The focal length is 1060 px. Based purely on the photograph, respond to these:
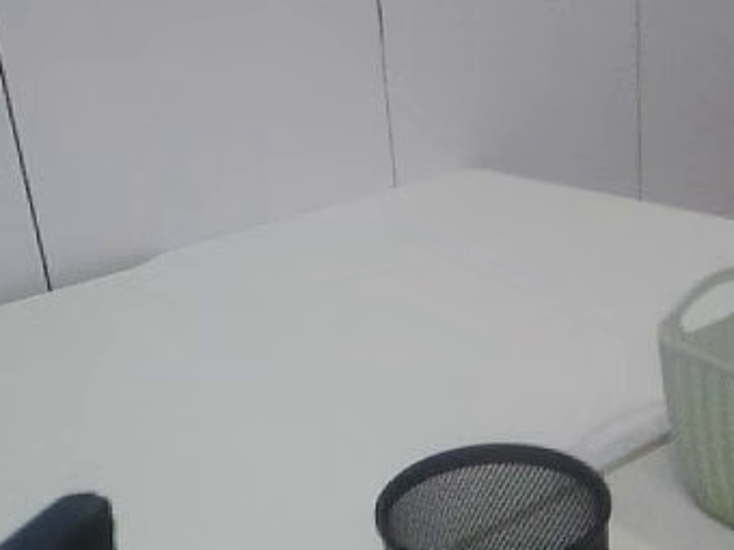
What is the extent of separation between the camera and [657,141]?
140.4 centimetres

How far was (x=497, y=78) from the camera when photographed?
3.990ft

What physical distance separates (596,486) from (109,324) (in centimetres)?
59.0

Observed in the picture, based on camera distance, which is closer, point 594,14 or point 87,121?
point 87,121

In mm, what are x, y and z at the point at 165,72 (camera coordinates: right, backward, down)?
(-184, -985, -186)

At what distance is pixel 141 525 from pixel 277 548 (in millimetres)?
85

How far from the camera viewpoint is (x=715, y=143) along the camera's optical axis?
1.476 meters

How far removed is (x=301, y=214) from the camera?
111.7 centimetres

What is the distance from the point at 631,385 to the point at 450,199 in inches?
20.11

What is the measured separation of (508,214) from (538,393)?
0.423 meters

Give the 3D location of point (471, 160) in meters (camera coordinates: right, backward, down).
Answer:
(0.122, -1.229, -0.133)

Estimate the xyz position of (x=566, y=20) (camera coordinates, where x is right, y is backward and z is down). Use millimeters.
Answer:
(236, -1252, -301)

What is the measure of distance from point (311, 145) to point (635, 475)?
0.619 m

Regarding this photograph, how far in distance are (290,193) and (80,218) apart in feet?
0.724

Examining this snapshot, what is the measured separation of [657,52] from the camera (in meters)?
1.356

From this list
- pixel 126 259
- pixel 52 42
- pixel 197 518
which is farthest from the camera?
pixel 126 259

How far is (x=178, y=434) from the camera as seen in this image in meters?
0.678

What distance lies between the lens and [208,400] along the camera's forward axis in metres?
0.723

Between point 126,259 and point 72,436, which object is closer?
point 72,436

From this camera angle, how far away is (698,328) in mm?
536

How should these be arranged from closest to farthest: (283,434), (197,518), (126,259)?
(197,518), (283,434), (126,259)

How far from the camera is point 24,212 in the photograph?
3.104 ft

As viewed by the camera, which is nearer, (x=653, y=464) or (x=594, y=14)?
(x=653, y=464)
